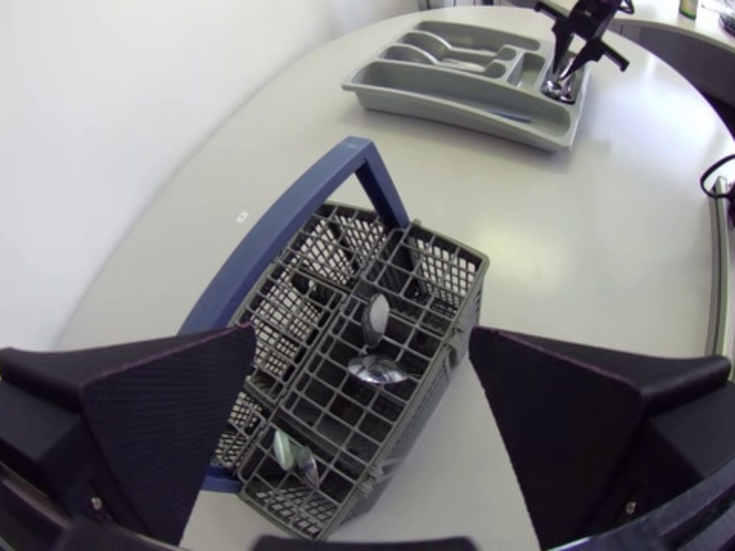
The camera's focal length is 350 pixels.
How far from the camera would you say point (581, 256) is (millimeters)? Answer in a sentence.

From the lens, point (581, 256) is about 319mm away.

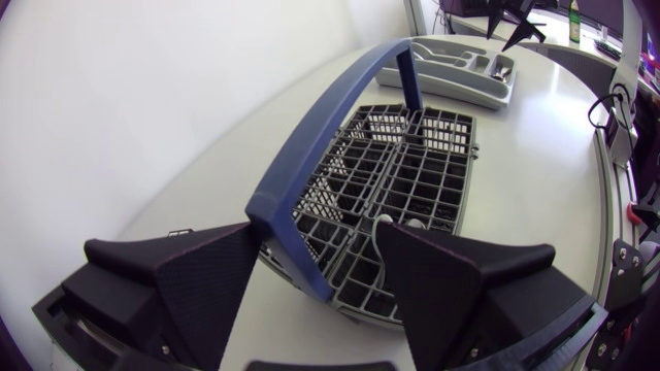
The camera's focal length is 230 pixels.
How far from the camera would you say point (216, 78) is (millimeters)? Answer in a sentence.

From the lens, point (216, 78) is about 601mm away.

